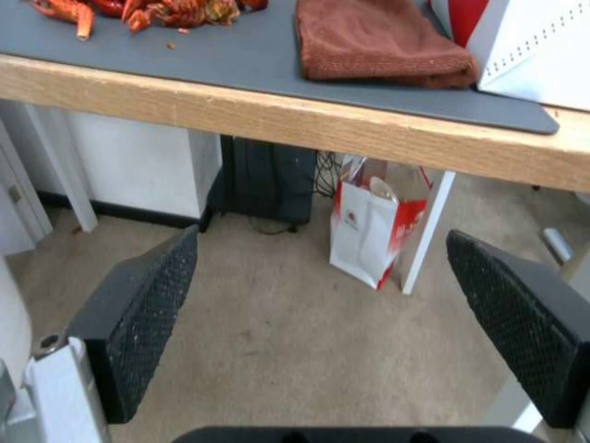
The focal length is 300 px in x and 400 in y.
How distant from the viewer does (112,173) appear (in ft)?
3.793

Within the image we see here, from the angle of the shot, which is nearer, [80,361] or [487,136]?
[80,361]

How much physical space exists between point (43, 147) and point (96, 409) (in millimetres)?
1404

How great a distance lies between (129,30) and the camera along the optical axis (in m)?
0.284

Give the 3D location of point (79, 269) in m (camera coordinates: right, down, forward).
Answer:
(-0.781, 0.123, 1.072)

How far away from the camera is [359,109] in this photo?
0.212 meters

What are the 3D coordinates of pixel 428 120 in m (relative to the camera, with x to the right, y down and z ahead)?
(0.094, -0.055, 0.209)

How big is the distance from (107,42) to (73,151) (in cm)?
109.8

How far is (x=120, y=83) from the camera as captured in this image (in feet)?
0.712

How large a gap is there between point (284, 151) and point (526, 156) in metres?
1.325

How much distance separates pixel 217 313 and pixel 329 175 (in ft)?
2.514

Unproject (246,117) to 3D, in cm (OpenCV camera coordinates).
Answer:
(-3.5, -5.8, 21.6)

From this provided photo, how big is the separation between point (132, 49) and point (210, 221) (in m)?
1.046

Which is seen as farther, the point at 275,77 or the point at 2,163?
the point at 2,163

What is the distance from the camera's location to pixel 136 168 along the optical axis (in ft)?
3.724

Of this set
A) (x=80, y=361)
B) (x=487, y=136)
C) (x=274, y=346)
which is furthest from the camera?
(x=274, y=346)

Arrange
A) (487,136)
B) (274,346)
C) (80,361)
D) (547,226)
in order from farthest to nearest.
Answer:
(547,226)
(274,346)
(487,136)
(80,361)

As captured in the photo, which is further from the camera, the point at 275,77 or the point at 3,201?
the point at 3,201

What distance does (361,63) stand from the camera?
0.222 m

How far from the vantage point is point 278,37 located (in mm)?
301

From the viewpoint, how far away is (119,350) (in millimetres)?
69

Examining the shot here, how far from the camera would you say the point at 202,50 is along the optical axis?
26.3cm

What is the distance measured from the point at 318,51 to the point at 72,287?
1.152 meters
